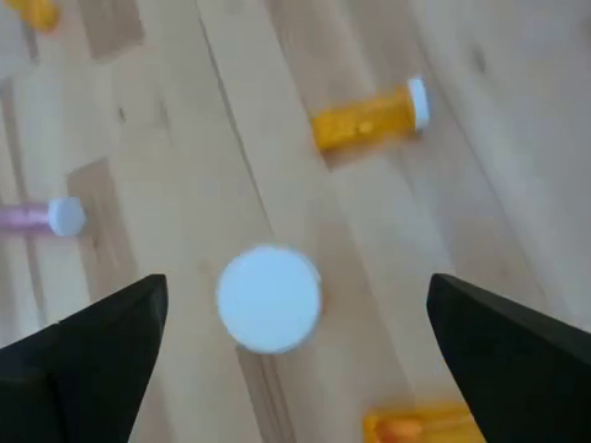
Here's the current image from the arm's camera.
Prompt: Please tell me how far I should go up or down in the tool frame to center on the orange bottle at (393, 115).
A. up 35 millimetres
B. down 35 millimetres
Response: A

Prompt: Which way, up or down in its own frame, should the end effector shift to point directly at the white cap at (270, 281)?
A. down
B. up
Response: A

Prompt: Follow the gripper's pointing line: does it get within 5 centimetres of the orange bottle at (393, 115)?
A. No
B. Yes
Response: A

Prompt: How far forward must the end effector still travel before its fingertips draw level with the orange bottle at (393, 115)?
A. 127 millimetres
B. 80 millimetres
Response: A

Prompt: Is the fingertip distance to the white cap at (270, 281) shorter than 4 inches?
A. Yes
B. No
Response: A

